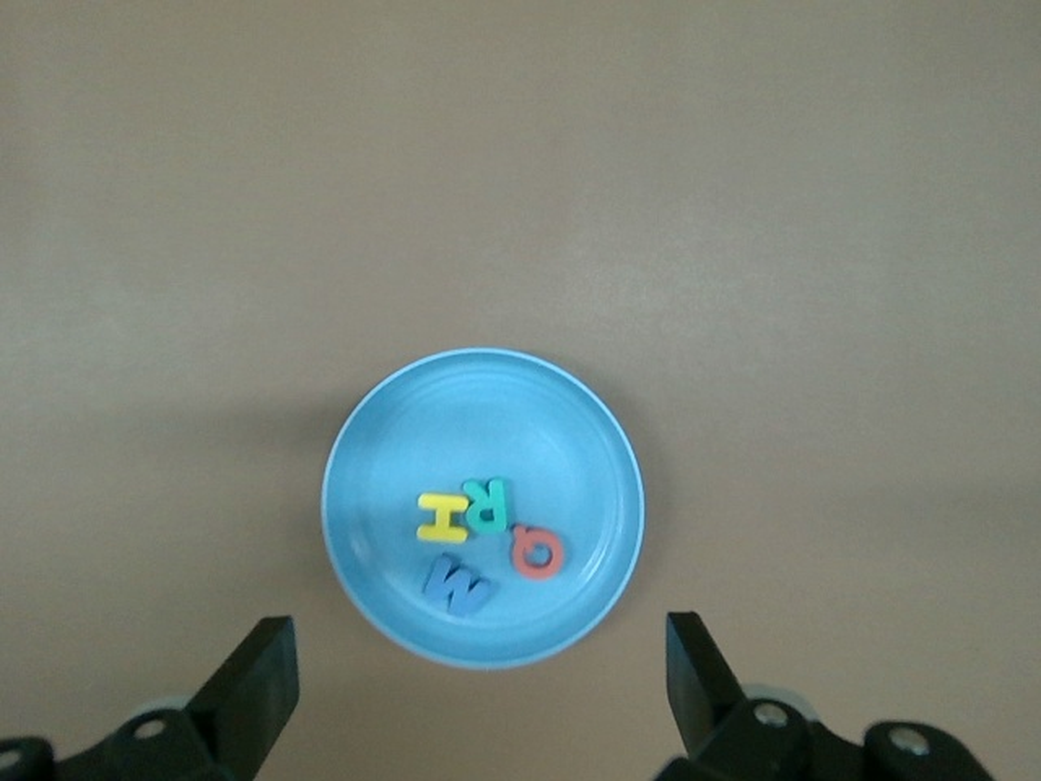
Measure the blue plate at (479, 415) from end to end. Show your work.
True span ≈ 19.8 cm
Edge pixels: (322, 508), (643, 508)
Span in the image = 643 − 322 = 321 px
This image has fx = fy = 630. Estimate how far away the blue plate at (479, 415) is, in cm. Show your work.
Depth = focal length × true span ÷ span in the image = 630 × 19.8 ÷ 321 = 38.9 cm
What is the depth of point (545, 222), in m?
0.397
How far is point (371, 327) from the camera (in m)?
0.406
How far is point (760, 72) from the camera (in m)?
0.385
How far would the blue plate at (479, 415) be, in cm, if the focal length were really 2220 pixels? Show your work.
Depth = focal length × true span ÷ span in the image = 2220 × 19.8 ÷ 321 = 136.9 cm
